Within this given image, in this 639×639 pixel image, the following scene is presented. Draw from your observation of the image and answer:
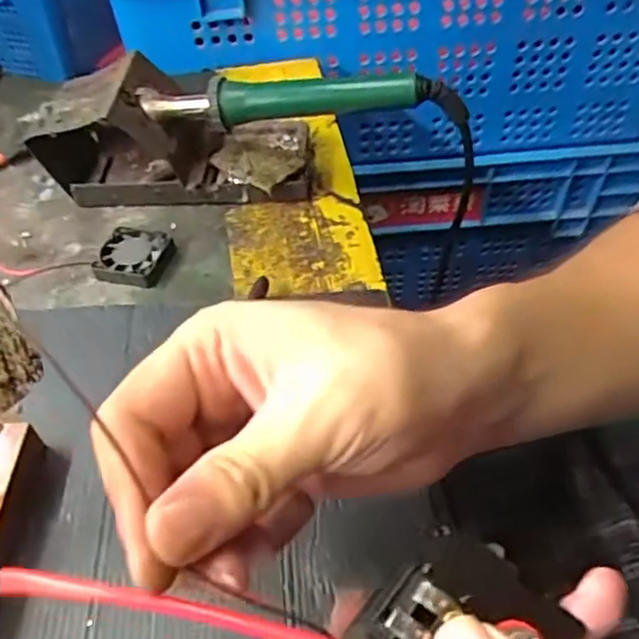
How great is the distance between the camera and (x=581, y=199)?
0.739 m

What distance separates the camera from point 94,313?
37.8cm

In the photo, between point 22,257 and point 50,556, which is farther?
point 22,257

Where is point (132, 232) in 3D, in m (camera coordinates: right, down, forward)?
(-0.120, -0.056, 0.417)

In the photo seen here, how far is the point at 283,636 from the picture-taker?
15.7 cm

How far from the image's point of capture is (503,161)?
0.693 metres

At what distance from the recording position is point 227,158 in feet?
1.454

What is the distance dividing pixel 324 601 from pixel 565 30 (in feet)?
1.812

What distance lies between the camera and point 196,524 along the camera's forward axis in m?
0.163

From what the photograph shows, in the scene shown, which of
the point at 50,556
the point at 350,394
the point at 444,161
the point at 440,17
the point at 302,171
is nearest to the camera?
the point at 350,394

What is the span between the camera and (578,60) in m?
0.621

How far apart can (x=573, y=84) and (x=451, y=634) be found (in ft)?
2.013

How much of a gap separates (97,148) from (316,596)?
1.179 feet

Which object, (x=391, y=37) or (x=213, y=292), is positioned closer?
(x=213, y=292)

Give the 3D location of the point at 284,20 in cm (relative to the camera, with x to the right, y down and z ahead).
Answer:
(-3.1, -26.2, 57.1)

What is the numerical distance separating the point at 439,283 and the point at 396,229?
122 mm

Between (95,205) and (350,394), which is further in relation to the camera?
(95,205)

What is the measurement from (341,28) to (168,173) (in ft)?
0.792

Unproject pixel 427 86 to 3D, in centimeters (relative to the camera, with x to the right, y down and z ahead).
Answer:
(6.3, -13.6, 38.0)

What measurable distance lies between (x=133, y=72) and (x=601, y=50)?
0.447 m

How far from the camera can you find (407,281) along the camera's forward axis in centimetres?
83.8

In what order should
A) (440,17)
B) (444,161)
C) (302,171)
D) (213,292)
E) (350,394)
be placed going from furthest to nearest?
1. (444,161)
2. (440,17)
3. (302,171)
4. (213,292)
5. (350,394)

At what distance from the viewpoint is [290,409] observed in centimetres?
18.5
